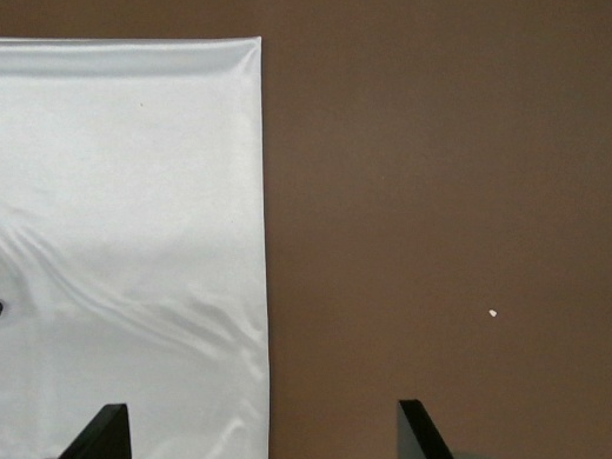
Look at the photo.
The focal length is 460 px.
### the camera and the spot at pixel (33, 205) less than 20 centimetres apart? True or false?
False.

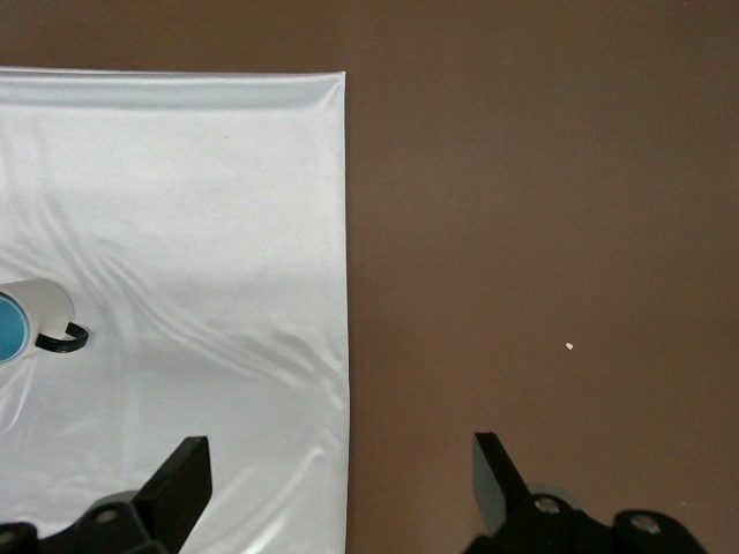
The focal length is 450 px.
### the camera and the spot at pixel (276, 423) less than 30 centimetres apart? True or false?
False.

